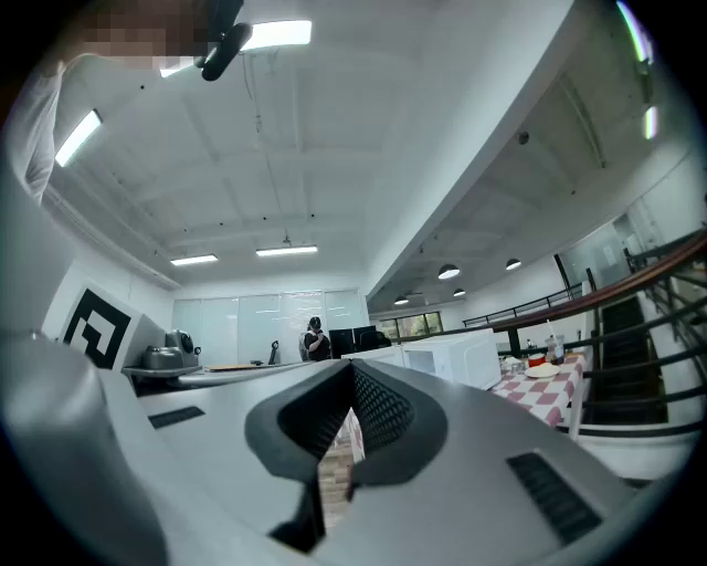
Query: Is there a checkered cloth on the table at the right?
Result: Yes, the table at the right has a pink and white checkered cloth.
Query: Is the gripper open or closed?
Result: The gripper looks nearly closed, with its jaw tips together and nothing visible held between them.
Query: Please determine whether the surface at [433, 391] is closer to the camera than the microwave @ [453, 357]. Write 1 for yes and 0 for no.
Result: 1
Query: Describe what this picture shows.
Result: A wide, round view from a gripper shows a large white room with ceiling lights, a person in dark clothes in the background, a white box-shaped appliance, a table with a checkered cloth, and a staircase with railings at the right.
